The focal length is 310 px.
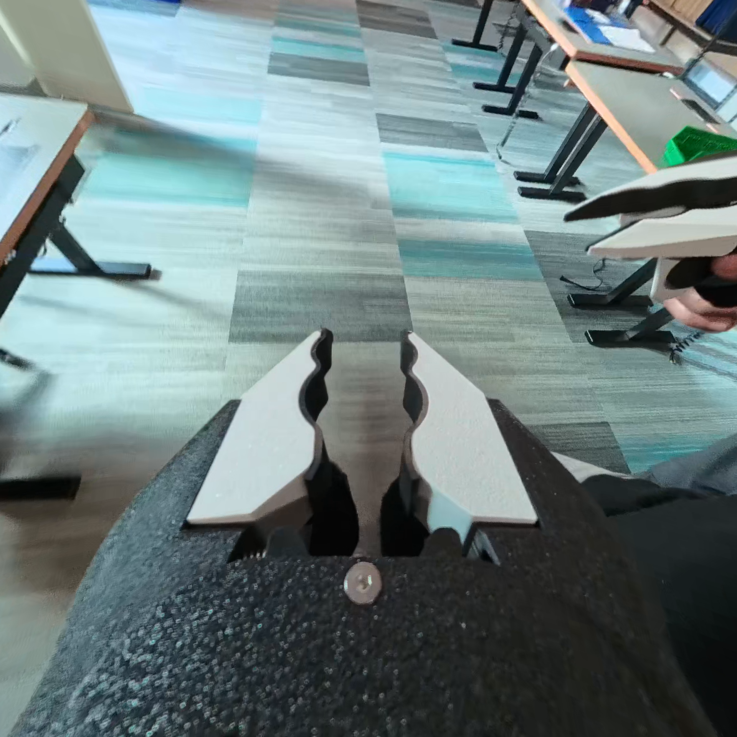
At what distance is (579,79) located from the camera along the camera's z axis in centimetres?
168.4

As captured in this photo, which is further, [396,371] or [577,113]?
[577,113]

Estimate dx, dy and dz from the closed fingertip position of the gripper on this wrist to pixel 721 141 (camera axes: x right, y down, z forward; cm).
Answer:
(153.4, -97.1, 119.0)

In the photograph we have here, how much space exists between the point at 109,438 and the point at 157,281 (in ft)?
2.636

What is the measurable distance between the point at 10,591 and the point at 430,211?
104.02 inches

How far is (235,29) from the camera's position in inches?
119.65

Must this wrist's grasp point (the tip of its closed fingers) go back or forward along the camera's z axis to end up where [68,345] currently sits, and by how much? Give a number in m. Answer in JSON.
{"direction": "forward", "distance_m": 1.213}

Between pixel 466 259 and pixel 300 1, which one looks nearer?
pixel 466 259

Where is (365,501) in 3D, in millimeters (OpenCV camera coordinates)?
(-13, 528, 1232)

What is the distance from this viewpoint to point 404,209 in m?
2.104

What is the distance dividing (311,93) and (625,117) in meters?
2.389

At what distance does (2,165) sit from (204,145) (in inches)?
63.08

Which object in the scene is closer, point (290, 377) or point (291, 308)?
point (290, 377)

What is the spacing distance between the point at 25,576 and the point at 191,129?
2669 mm

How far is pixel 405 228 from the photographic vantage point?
2.018 m

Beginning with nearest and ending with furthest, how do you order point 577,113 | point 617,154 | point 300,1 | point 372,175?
point 372,175
point 617,154
point 577,113
point 300,1

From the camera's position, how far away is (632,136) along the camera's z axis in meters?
1.421

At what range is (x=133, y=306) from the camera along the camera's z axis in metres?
1.495

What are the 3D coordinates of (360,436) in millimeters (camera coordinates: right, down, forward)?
(-36, 297, 1350)

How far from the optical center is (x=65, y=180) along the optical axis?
994mm

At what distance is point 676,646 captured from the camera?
0.179 meters

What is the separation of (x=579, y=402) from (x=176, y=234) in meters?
2.353

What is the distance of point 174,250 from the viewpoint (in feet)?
5.530

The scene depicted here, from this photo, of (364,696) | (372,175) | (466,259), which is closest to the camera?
(364,696)

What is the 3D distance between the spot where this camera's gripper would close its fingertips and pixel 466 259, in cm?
202.3

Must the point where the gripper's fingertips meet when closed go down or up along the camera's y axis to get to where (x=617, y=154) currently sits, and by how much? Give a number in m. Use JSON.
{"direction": "up", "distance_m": 1.985}

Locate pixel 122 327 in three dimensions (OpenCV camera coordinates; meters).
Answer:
(-1.146, -0.190, 1.439)
